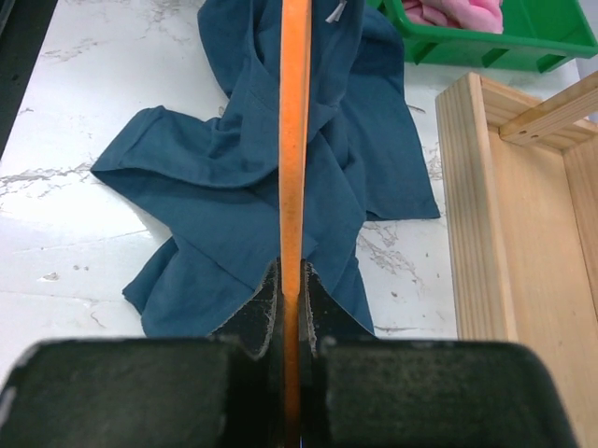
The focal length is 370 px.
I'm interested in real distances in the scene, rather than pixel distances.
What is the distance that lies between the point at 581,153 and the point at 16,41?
24.72 inches

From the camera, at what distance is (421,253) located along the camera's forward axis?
1.188 feet

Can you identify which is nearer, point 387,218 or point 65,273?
point 65,273

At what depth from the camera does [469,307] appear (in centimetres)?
34.5

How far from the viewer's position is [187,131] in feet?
0.858

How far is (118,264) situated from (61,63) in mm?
162

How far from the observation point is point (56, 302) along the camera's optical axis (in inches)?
9.15

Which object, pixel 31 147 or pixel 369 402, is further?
pixel 31 147

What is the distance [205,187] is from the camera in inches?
9.96

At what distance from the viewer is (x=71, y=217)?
9.80 inches

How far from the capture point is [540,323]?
396mm

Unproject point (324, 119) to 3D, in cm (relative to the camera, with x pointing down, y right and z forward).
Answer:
(-7.5, 2.0, 26.1)

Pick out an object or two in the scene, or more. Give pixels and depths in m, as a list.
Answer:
- orange bar (295, 140): 0.095 m
- shirt (233, 187): 0.249 m

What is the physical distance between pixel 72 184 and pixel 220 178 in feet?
0.347

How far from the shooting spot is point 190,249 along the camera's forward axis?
239 millimetres

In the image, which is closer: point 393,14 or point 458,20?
point 393,14

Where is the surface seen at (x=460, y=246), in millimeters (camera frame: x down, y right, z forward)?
(22, 164, 367)

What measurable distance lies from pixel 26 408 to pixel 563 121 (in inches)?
20.58
